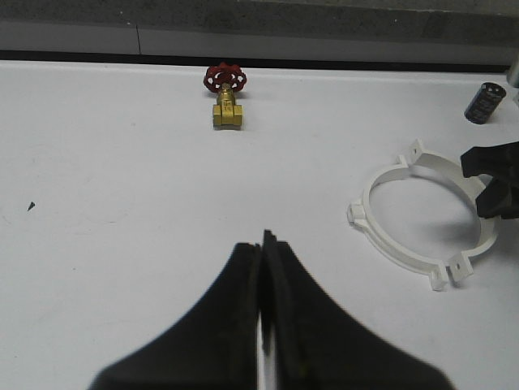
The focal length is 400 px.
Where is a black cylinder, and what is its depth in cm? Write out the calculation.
Location: (491, 93)
Endpoints: (475, 96), (494, 110)
Apparent size = √((494 − 475)² + (110 − 96)²) = 24 px
True size ≈ 2.9 cm
Depth = focal length × true size / apparent size = 400 × 2.9 / 24 = 48.3 cm
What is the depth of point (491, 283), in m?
0.367
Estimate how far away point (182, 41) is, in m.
0.518
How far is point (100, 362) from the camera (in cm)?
29.4
